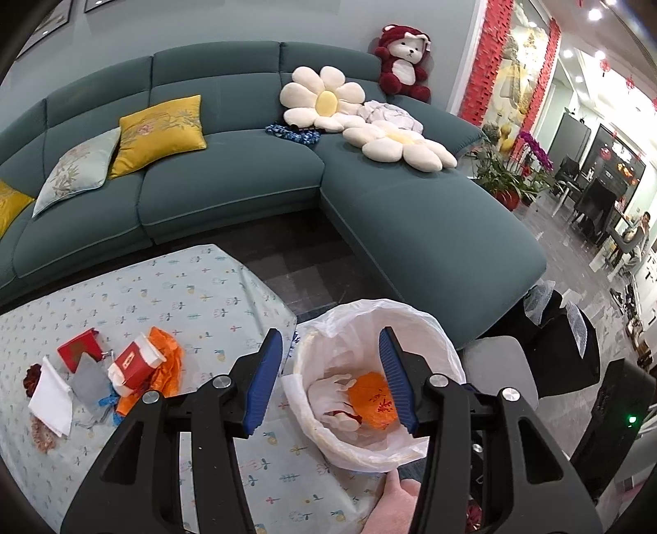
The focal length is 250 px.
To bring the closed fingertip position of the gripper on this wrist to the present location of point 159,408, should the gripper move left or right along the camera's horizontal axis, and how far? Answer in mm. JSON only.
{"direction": "left", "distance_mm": 55}

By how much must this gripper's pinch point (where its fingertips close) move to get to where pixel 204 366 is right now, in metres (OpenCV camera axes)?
(-0.175, 0.105, 0.174)

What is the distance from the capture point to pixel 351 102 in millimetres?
1234

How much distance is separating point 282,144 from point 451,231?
2.368 feet

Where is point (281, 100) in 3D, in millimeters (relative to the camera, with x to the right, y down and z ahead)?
(-256, -872, 1107)

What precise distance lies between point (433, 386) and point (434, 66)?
1.966 meters

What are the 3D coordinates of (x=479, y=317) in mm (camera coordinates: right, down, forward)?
(373, 125, 540)

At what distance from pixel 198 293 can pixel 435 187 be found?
807 mm

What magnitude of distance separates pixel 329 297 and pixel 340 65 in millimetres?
1356

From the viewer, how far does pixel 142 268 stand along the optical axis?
0.397m

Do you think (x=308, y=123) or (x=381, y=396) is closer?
(x=381, y=396)

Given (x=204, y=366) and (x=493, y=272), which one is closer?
(x=204, y=366)

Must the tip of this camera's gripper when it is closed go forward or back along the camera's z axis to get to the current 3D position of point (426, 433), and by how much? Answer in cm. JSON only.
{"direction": "back", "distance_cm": 6.6}

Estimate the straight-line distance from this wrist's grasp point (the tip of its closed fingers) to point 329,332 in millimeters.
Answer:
228

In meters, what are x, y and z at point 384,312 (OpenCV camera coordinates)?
(0.087, 0.073, 0.395)

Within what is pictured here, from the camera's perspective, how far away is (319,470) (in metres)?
0.235

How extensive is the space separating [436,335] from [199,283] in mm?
408

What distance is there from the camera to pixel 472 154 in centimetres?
142.8

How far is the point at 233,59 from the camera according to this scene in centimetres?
92.1

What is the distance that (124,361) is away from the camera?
0.791 ft

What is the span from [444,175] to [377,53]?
112.4cm

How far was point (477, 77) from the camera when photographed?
1140mm

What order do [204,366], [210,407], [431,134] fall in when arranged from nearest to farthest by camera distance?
[210,407], [204,366], [431,134]

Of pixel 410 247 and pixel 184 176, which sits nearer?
pixel 410 247

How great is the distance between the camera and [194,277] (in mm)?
406

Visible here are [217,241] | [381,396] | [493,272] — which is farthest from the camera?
[217,241]

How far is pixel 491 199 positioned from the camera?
0.912 meters
